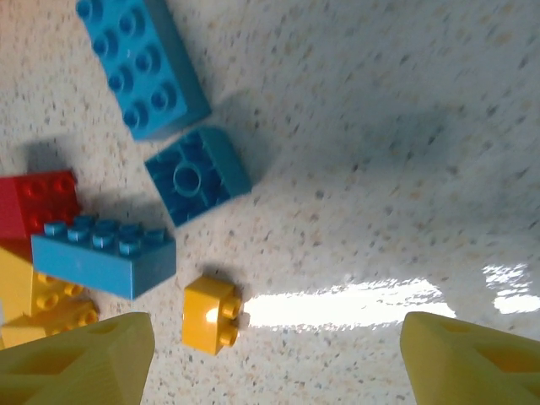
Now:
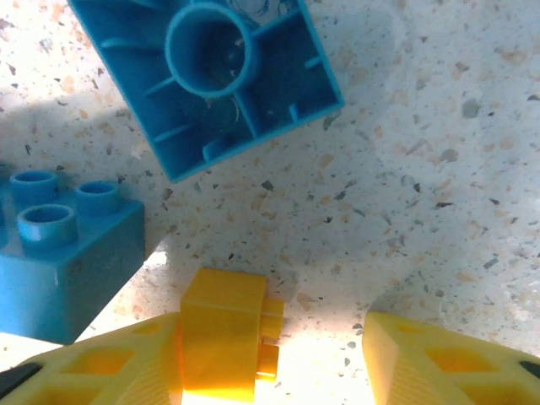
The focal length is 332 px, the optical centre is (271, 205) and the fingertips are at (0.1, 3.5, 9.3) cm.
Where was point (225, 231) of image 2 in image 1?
[213, 257]
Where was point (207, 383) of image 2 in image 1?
[194, 340]
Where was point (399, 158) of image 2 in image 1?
[291, 218]
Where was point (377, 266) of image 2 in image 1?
[290, 278]
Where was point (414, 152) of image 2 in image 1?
[297, 215]
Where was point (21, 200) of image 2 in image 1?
[122, 236]
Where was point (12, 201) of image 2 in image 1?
[118, 236]
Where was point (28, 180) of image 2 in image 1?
[126, 228]
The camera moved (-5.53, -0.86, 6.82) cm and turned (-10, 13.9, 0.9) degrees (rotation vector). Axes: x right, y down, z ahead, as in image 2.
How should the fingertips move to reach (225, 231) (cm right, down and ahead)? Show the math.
Match in image 1: (213, 257)
Lens distortion: small
With the camera's turn undone = (213, 257) rotated by (10, -13.9, -0.9) degrees = (126, 202)
Shift in x = 126 - 225 = -99 px
Pixels from centre = 126 - 271 = -145 px
Depth = (focal length · move right - pixels from centre · move ahead) / shift = (332 · (-5.53) - (-145) · 6.82) / (-99) = (-1835.96 - (-988.9)) / (-99) = -847.06 / (-99) = 8.6 cm
Right of the camera = (x - centre x) · depth / focal length = (225 - 271) · 8.6 / 332 = -1.2 cm
Down from the camera = (y - centre y) · depth / focal length = (231 - 205) · 8.6 / 332 = 0.7 cm
From the fingertips = (right, down, depth) - fingertips = (-1.2, 0.7, 8.6) - (0.1, 3.5, 9.3) = (-1.3, -2.8, -0.7) cm
Between the fingers? no
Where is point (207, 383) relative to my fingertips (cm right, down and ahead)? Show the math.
Match in image 1: (194, 340)
Lens distortion: small
With the camera's turn undone = (194, 340) rotated by (10, -13.9, -0.9) degrees = (111, 287)
Shift in x = 111 - 207 = -96 px
Pixels from centre = 111 - 271 = -160 px
Depth = (focal length · move right - pixels from centre · move ahead) / shift = (332 · (-5.53) - (-160) · 6.82) / (-96) = (-1835.96 - (-1091.2)) / (-96) = -744.76 / (-96) = 7.8 cm
Right of the camera = (x - centre x) · depth / focal length = (207 - 271) · 7.8 / 332 = -1.5 cm
Down from the camera = (y - centre y) · depth / focal length = (383 - 205) · 7.8 / 332 = 4.2 cm
From the fingertips = (right, down, depth) - fingertips = (-1.5, 4.2, 7.8) - (0.1, 3.5, 9.3) = (-1.6, 0.7, -1.5) cm
Between the fingers? yes
